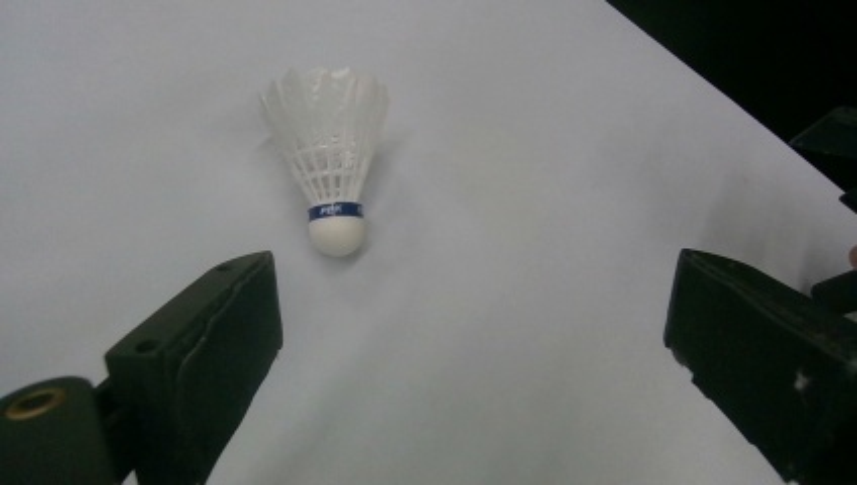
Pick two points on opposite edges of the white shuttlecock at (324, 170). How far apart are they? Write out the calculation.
Real span ≈ 8.1 cm
Opposite edges: (324, 69), (324, 253)
Span in the image = 253 − 69 = 184 px
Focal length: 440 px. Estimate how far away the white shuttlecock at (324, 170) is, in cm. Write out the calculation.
Distance = focal length × real span / span in the image = 440 × 8.1 / 184 = 19.4 cm
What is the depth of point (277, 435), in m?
0.175
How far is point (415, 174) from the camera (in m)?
0.252
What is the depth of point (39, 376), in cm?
16.1
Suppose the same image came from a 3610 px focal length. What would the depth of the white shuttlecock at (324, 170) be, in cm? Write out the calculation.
Distance = focal length × real span / span in the image = 3610 × 8.1 / 184 = 158.9 cm
